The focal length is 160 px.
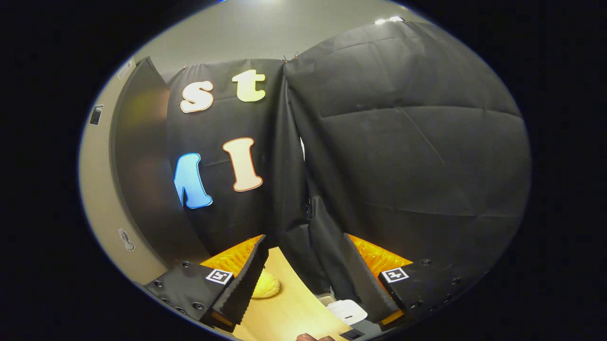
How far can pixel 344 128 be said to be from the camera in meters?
0.566

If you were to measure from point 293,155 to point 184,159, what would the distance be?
0.568 metres

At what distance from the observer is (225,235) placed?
685 mm

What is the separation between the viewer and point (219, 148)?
660 millimetres

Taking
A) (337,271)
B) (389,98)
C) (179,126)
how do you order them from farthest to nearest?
(337,271) → (179,126) → (389,98)

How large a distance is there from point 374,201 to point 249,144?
0.669 metres

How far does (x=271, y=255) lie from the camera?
2.263 feet

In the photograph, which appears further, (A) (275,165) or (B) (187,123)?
(A) (275,165)

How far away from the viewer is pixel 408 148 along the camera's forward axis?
1.305ft

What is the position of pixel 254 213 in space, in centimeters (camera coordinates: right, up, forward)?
(-28.2, -24.7, 78.2)

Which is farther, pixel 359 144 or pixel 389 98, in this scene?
pixel 359 144

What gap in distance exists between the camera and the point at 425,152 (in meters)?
0.354

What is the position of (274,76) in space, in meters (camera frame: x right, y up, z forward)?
(-0.198, 0.707, 0.769)

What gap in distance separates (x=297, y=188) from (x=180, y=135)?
704 mm

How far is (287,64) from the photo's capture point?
0.767 metres

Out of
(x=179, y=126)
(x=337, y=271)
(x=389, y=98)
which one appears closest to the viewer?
(x=389, y=98)

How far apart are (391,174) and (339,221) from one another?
405mm

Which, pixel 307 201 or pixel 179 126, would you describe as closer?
pixel 179 126

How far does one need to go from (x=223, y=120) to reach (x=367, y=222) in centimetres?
88.7

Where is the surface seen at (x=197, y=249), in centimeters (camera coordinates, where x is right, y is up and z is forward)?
(-42.6, -33.6, 41.2)

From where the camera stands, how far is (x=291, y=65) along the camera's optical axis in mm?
737

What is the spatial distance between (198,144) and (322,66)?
0.741 meters

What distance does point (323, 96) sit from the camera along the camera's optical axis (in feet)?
1.970
